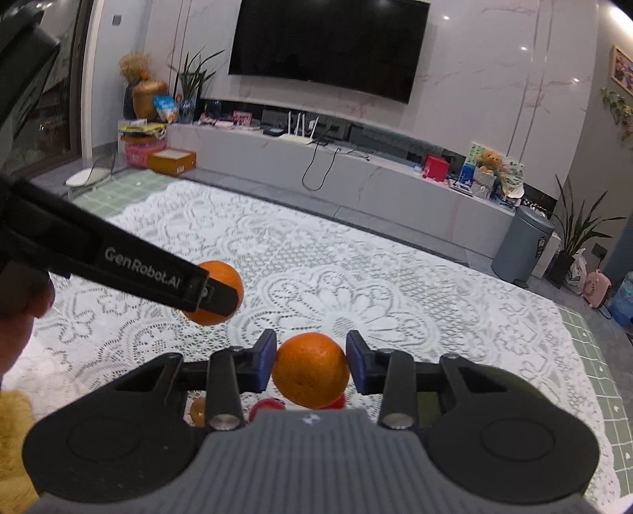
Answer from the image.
Input: Which is nearest the camera out of the black television at (328, 44) and the point at (442, 297)?
Output: the point at (442, 297)
Input: camera to the grey bin at (522, 245) distance pls
(Unit: meters) Roughly is fine.
Output: 1.3 m
Input: Straight-line distance, the black television at (328, 44) to the grey bin at (522, 245)? (Unit: meters) Roughly is fine.
Output: 1.6 m
Input: How far away from the viewer does the point at (315, 23) sit? (Unit: meters) Roughly is fine.
Output: 1.4 m
Input: Next, the distance between the point at (258, 209) and the point at (291, 206). (Unit: meters) Roughly is fine.
Output: 1.1 m
Input: Figure out the depth difference between the point at (291, 206) and the closer point at (258, 209)
(Unit: meters) Roughly is fine.
Output: 1.1 m
Input: Is it the case that the point at (109, 356) is closer to the camera than the point at (476, 161)?
Output: yes
Input: The point at (315, 23) to the point at (442, 297), how far? (Unit: meters) Roughly is fine.
Output: 1.8 m
